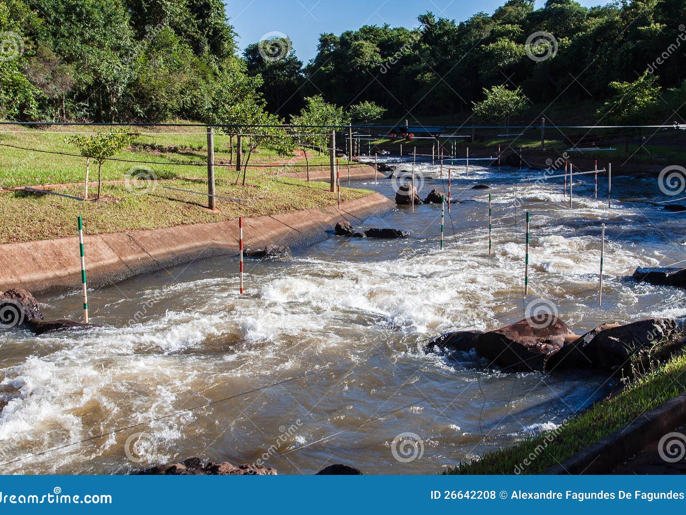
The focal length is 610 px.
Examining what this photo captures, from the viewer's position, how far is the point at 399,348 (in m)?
11.3

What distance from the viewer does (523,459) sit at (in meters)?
6.15

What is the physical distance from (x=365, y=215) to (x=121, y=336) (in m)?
16.6

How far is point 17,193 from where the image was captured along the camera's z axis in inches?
702

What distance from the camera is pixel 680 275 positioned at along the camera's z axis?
596 inches

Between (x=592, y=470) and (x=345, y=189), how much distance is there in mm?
24425

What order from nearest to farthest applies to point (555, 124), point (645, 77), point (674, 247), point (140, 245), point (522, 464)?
point (522, 464) < point (140, 245) < point (674, 247) < point (645, 77) < point (555, 124)

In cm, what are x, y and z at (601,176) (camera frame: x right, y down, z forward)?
(1779, -560, 4233)

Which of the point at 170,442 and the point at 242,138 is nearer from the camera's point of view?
the point at 170,442

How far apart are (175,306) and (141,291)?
1562 mm

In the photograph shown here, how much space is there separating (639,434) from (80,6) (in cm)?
4051

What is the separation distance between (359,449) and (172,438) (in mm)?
2422

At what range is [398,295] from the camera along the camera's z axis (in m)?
14.1

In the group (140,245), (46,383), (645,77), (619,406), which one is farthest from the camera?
(645,77)

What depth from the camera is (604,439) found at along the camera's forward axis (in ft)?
20.2

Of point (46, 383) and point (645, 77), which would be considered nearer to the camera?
point (46, 383)

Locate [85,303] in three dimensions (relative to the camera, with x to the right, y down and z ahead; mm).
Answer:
(-4864, 864, 11566)

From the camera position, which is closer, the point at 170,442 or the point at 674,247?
the point at 170,442

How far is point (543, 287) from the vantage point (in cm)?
1538

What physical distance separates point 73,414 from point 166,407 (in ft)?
4.11

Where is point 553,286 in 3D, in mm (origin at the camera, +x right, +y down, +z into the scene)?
(5301, 727, 15459)

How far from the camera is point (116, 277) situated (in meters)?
15.5

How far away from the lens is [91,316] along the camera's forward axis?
1285cm
